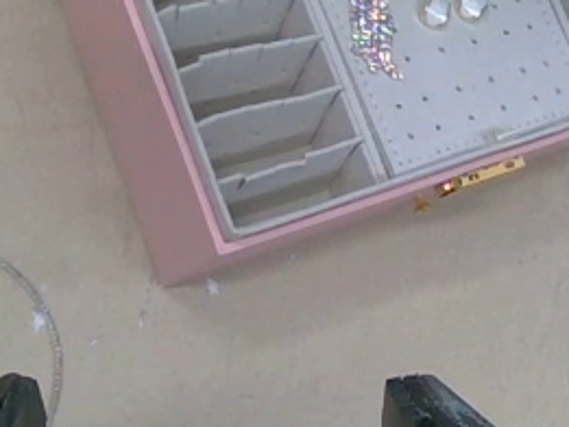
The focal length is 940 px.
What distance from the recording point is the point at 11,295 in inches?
13.96

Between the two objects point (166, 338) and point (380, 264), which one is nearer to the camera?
point (166, 338)

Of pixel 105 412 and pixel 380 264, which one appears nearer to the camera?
pixel 105 412

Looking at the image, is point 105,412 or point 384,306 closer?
point 105,412

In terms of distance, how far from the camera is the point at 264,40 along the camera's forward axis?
34.5cm

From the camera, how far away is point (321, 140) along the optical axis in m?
0.343

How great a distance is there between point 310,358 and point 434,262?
0.076 metres

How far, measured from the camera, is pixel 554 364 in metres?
0.438

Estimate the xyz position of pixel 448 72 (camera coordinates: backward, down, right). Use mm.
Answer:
(-354, -52, 61)

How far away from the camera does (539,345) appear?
0.437m

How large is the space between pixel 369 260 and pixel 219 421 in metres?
0.098

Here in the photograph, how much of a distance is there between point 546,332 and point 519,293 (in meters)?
0.023

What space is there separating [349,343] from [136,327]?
0.093 m

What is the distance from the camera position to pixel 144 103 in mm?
323

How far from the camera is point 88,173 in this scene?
1.233ft

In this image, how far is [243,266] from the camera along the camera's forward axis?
392 mm

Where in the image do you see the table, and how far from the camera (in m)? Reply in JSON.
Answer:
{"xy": [210, 425], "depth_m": 0.372}

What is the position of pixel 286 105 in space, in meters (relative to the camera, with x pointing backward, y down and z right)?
(-0.327, -0.037, 0.001)
